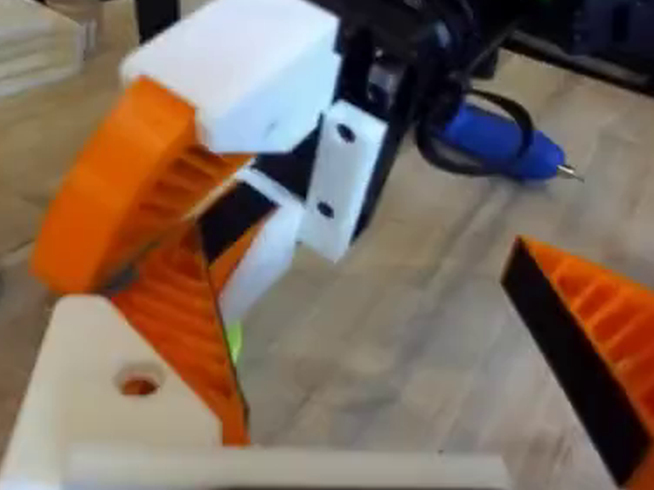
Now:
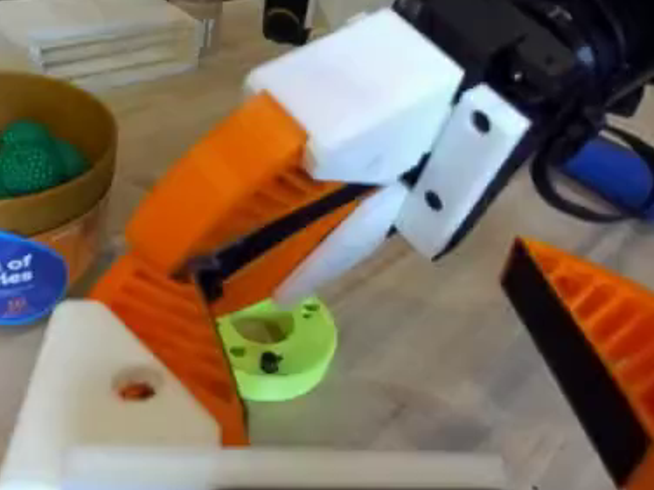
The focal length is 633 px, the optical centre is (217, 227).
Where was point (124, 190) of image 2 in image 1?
[11, 207]
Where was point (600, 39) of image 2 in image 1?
[449, 10]
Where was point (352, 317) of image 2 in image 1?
[256, 310]
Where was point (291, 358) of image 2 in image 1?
hidden
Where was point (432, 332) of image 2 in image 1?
[335, 315]
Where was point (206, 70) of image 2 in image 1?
[90, 73]
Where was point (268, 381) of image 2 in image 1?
hidden
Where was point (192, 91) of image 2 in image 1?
[77, 96]
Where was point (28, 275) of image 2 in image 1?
out of view
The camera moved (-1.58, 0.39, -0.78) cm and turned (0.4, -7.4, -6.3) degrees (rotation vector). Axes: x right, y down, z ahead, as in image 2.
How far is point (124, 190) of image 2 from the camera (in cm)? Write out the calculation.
Match in image 1: (11, 207)
Lens distortion: small
With the camera's turn undone = (11, 207) rotated by (-0.4, 7.4, 6.3) degrees = (101, 195)
Shift in x = 101 - 124 = -23 px
Pixels from centre = 101 - 217 = -116 px
Depth = (focal length * move right - pixels from centre * move ahead) / shift = (633 * (-1.58) - (-116) * (-0.78)) / (-23) = (-1000.14 - 90.48) / (-23) = -1090.62 / (-23) = 47.4 cm
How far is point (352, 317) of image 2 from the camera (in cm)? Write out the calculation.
Match in image 1: (256, 310)
Lens distortion: small
With the camera's turn undone = (256, 310) rotated by (-0.4, 7.4, 6.3) degrees = (329, 324)
Shift in x = 329 - 352 = -23 px
Pixels from centre = 329 - 217 = 112 px
Depth = (focal length * move right - pixels from centre * move ahead) / shift = (633 * (-1.58) - 112 * (-0.78)) / (-23) = (-1000.14 - (-87.36)) / (-23) = -912.78 / (-23) = 39.7 cm
